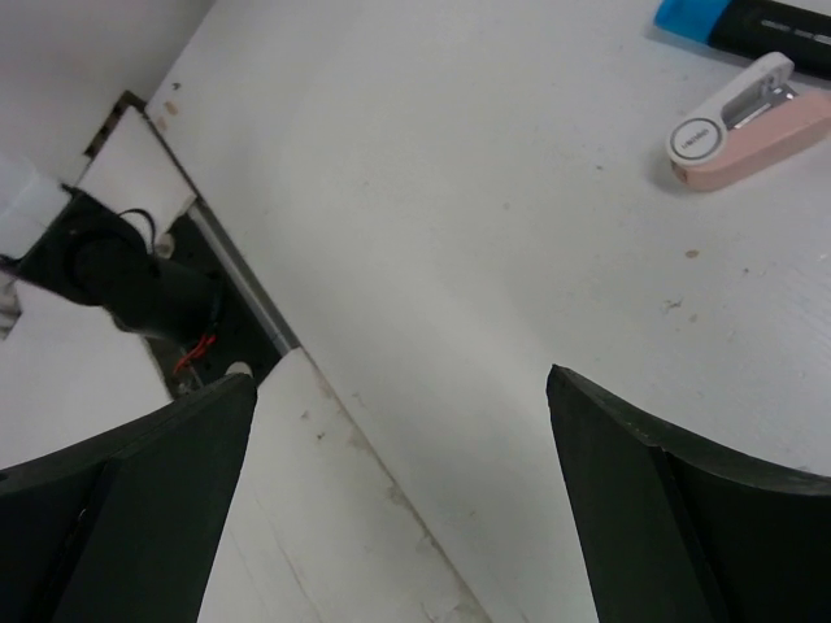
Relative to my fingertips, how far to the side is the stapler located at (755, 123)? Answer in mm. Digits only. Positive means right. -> 158
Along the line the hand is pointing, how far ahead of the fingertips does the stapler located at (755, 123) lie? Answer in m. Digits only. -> 0.131
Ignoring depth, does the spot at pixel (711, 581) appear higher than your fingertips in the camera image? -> no
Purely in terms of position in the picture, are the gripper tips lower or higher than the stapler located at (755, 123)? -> lower
